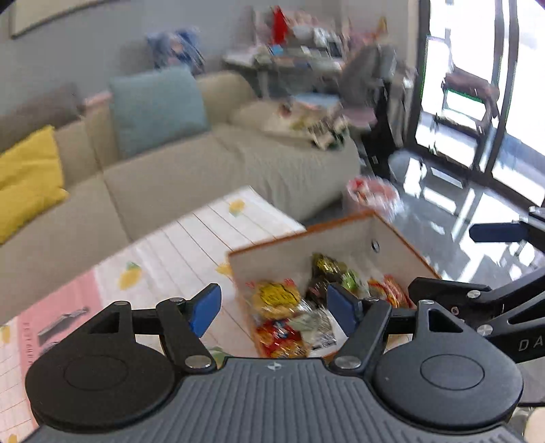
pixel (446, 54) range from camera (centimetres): 130
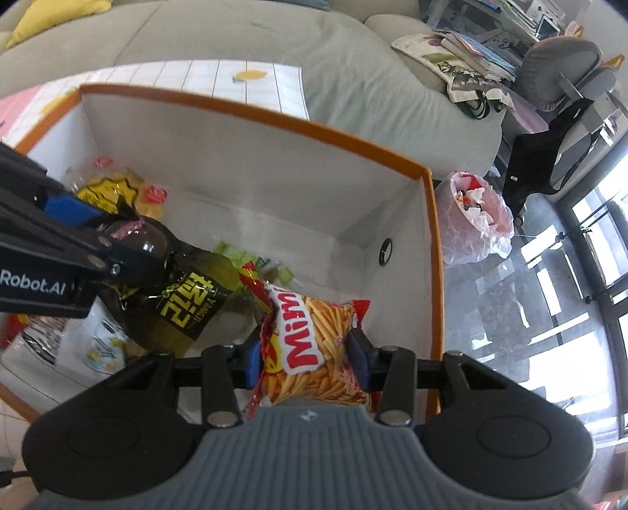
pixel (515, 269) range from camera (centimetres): 109
